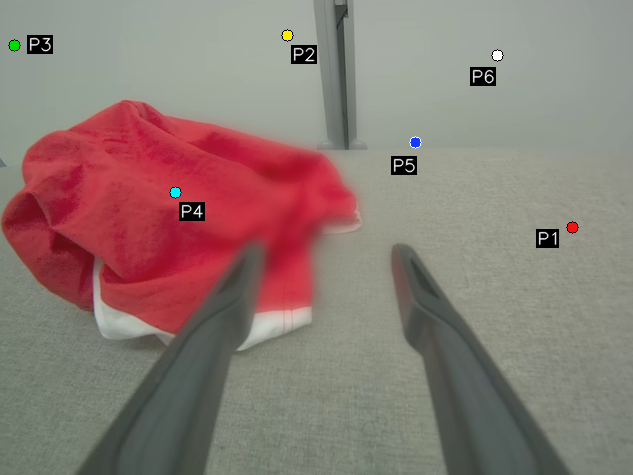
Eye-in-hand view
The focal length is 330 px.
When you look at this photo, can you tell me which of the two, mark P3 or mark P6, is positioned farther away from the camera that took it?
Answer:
mark P3
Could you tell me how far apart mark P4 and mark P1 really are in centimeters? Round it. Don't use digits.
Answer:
twenty-nine centimetres
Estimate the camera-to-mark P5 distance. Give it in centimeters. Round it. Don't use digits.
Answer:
sixty-five centimetres
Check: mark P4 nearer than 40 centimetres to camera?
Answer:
yep
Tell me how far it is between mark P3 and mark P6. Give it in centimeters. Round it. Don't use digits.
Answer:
ninety-seven centimetres
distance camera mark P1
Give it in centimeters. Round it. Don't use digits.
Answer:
twenty-four centimetres
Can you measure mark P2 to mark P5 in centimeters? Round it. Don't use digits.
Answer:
thirty-one centimetres
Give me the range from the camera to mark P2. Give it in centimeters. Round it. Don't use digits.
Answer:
fifty-seven centimetres
